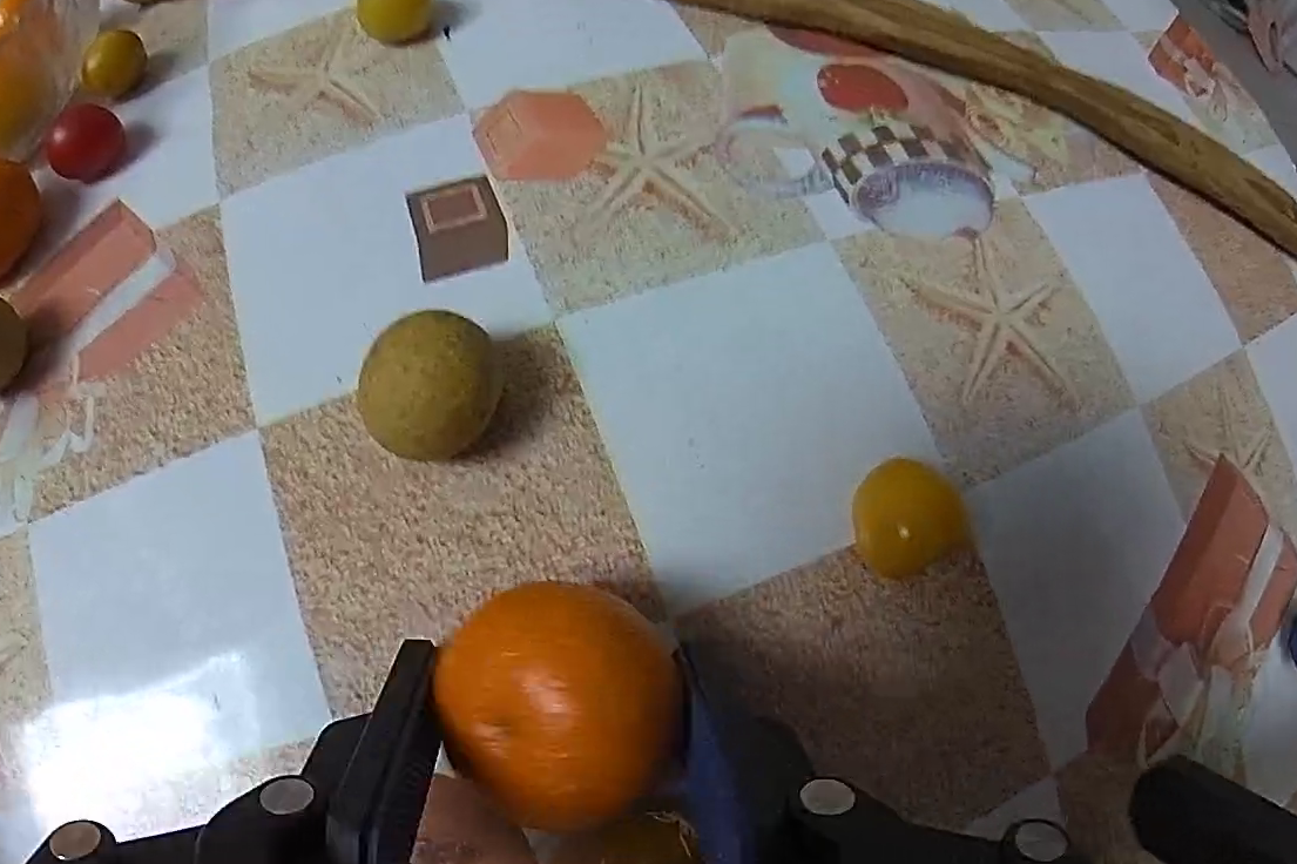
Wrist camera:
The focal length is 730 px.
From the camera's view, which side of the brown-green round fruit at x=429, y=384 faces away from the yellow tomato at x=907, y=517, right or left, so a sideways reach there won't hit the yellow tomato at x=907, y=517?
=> left
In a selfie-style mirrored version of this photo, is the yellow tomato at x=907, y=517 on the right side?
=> no
